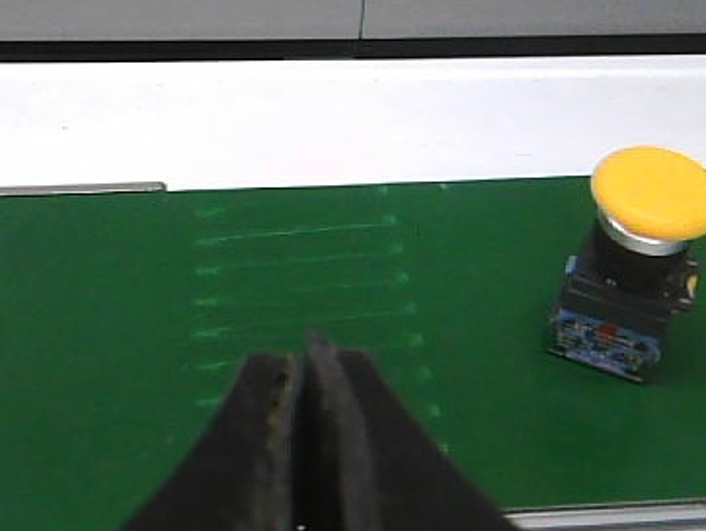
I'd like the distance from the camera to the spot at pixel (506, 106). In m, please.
0.547 metres
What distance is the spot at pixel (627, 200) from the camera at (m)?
0.292 metres
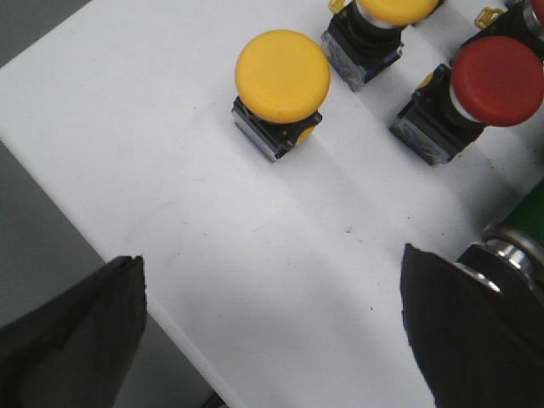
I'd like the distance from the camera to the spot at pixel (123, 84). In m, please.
0.237 metres
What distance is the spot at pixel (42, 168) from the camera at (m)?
0.226 metres
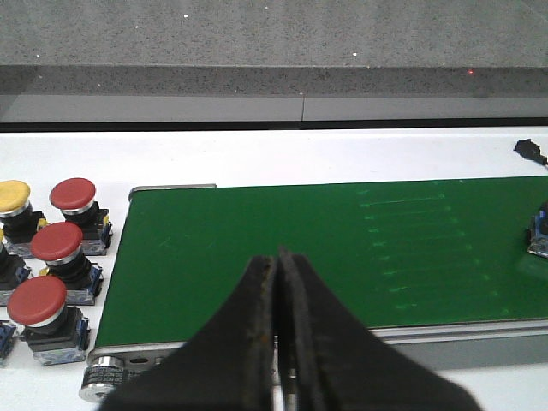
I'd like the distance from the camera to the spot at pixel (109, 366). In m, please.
0.269 metres
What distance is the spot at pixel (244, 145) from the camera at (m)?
0.550 metres
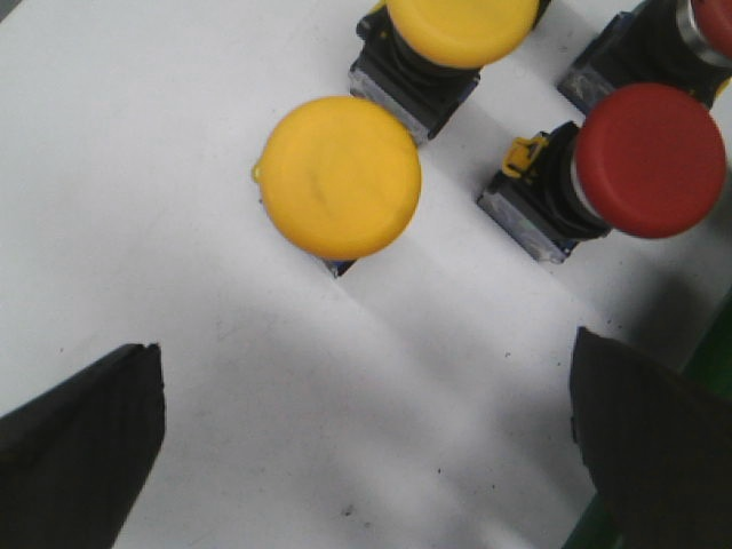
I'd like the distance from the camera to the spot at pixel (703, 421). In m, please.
0.070 metres
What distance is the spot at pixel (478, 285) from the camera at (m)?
0.207 metres
